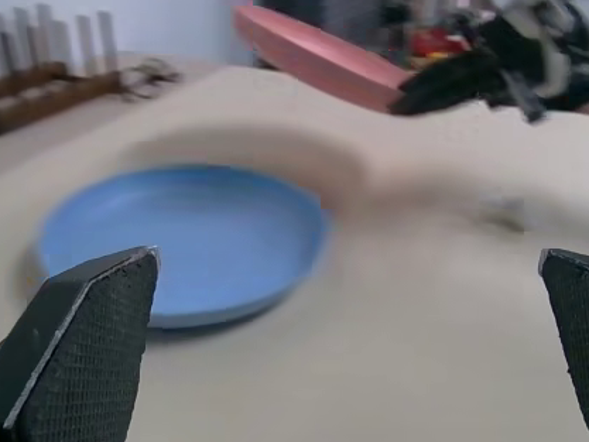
<question>How far is pixel (71, 205) to pixel (92, 110)?
A) 63cm
B) 29cm</question>
<answer>B)</answer>
<question>How distant is pixel (247, 221) from pixel (245, 349)?
A) 27cm
B) 56cm
C) 115cm
D) 13cm</question>
<answer>D)</answer>
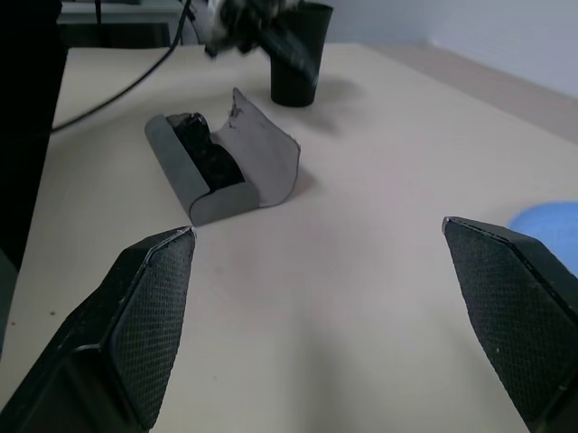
<question>How far is pixel (157, 297) to the case at (220, 185)?
A) 21cm
B) 10cm</question>
<answer>A)</answer>
<question>How distant is pixel (563, 361) from pixel (293, 117)?
A) 43cm
B) 27cm</question>
<answer>A)</answer>
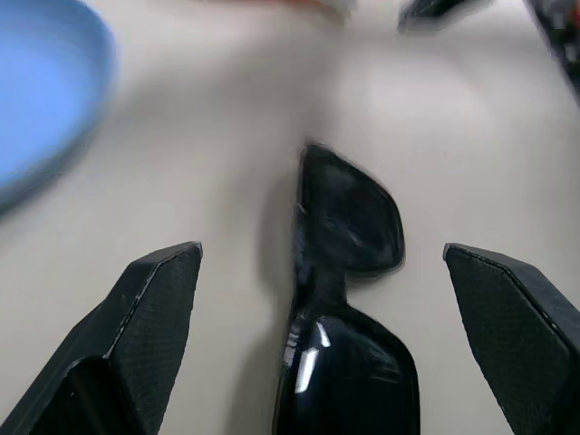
<question>How far is pixel (242, 331) to pixel (400, 229)?
A) 8cm
B) 13cm</question>
<answer>A)</answer>
<question>How distant is the sunglasses at (344, 299) from pixel (119, 300)?
A) 18cm
B) 38cm
C) 8cm
D) 4cm</question>
<answer>C)</answer>
